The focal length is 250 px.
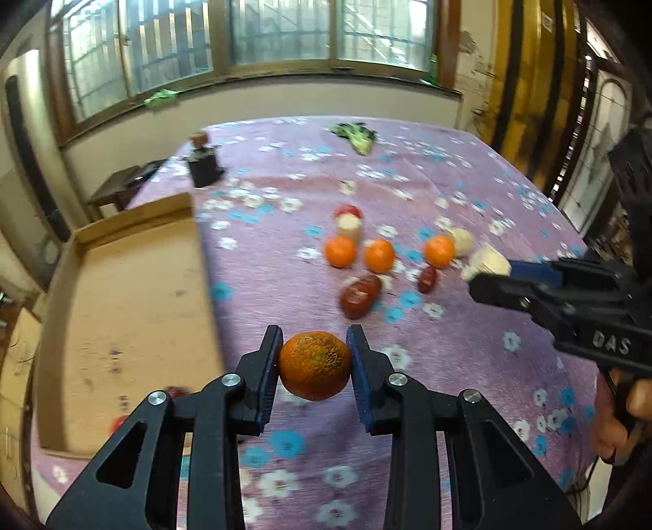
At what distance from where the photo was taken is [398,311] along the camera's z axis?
223 millimetres

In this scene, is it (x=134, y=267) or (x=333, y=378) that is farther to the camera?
(x=134, y=267)

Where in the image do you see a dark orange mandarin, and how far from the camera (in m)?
(315,365), 0.095 m

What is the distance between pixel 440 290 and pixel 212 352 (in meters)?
0.229

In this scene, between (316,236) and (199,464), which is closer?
(199,464)

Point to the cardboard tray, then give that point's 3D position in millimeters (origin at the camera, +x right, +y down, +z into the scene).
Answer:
(121,301), at (-211, 38, 215)

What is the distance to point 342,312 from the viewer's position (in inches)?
8.49

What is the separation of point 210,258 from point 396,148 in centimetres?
45.9

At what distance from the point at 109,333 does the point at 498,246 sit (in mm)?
492

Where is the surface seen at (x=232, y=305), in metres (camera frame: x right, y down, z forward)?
(-0.077, 0.036, 0.231)

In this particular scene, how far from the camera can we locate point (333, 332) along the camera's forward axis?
0.693 feet

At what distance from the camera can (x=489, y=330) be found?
8.00 inches

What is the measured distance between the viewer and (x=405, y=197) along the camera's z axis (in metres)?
0.333

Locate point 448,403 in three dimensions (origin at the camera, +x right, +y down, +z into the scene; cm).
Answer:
(4.6, 4.6, 6.7)

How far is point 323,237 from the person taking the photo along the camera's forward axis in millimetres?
294

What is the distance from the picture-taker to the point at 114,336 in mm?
187

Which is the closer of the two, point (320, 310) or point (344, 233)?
point (320, 310)

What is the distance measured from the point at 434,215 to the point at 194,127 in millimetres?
1405

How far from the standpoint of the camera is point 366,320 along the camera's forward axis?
8.61 inches
